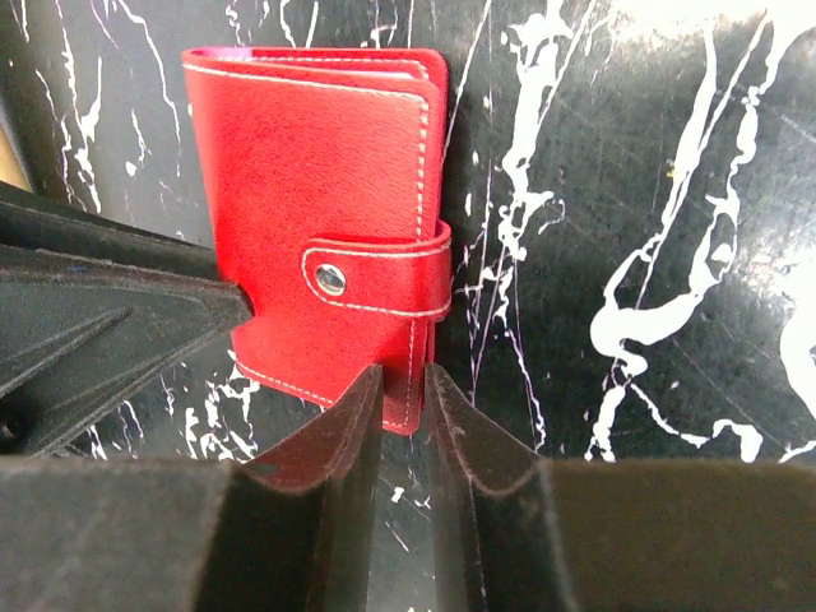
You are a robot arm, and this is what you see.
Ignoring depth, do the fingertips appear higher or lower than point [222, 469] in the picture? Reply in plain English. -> In the picture, the fingertips appear higher than point [222, 469].
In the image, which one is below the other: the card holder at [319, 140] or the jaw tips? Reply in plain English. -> The jaw tips appear below the card holder at [319, 140] in the image.
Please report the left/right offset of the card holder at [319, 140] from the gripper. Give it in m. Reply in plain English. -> Roughly 0.020 m left.
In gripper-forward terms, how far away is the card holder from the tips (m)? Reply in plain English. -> The card holder: 0.028 m.
